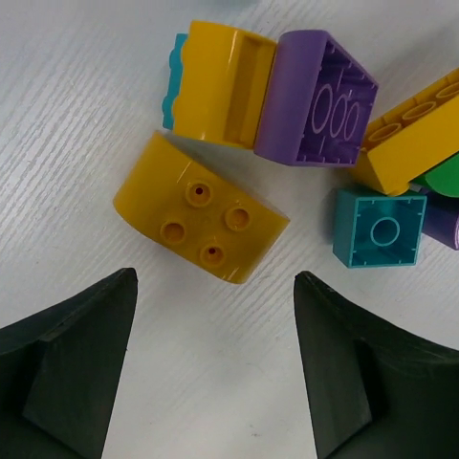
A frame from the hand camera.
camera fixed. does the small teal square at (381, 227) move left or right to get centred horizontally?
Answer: left
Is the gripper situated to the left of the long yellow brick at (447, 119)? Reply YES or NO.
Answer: YES
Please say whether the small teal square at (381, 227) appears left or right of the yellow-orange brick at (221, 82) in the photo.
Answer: right
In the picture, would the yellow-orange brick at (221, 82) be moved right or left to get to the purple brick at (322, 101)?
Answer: right
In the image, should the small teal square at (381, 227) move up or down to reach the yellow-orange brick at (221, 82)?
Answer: up
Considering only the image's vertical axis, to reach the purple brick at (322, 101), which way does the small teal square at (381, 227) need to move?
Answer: up
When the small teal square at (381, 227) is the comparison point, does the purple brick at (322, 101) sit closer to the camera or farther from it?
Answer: closer
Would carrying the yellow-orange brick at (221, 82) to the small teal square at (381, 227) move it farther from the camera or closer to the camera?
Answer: farther
